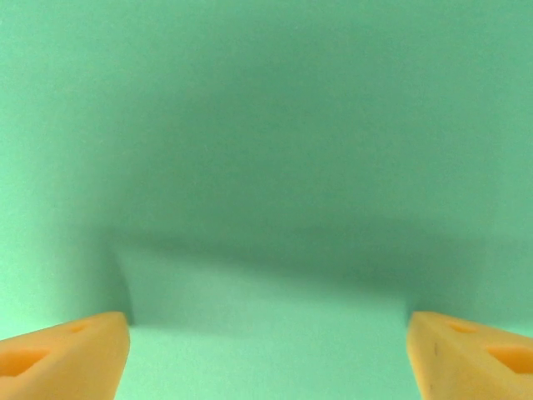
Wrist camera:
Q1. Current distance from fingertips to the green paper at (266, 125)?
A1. 5.6 centimetres.

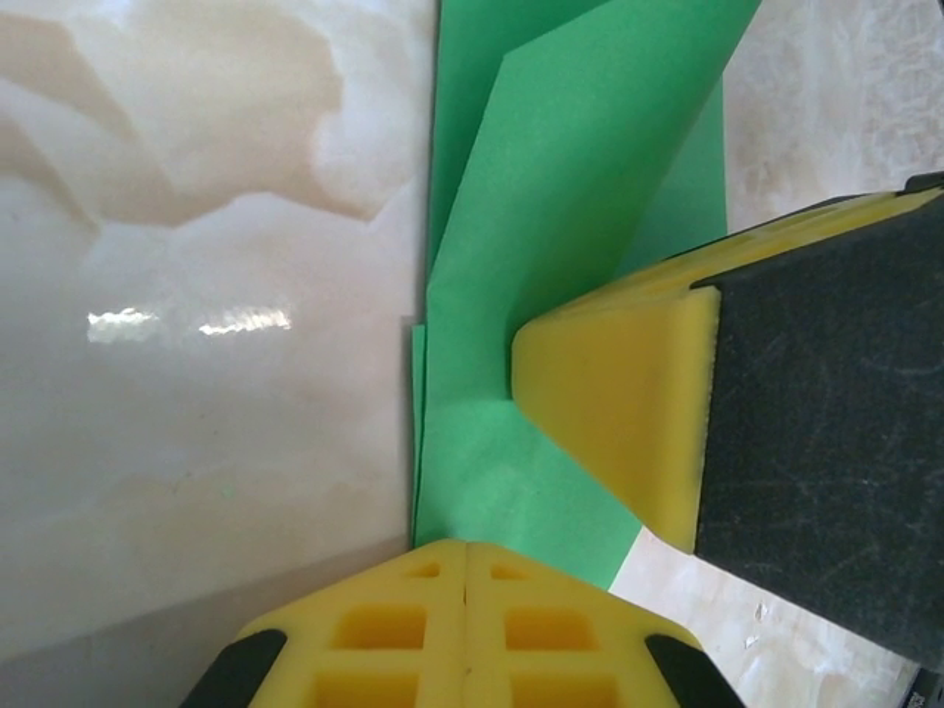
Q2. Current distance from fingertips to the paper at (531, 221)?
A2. 5.9 centimetres.

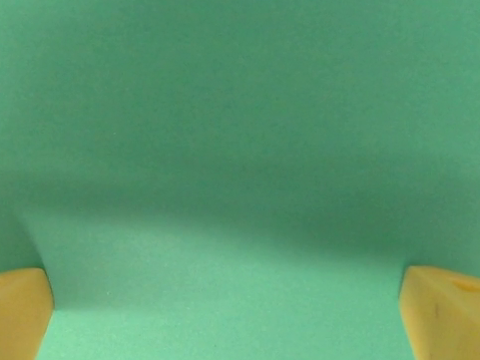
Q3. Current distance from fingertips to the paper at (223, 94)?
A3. 4.7 centimetres.

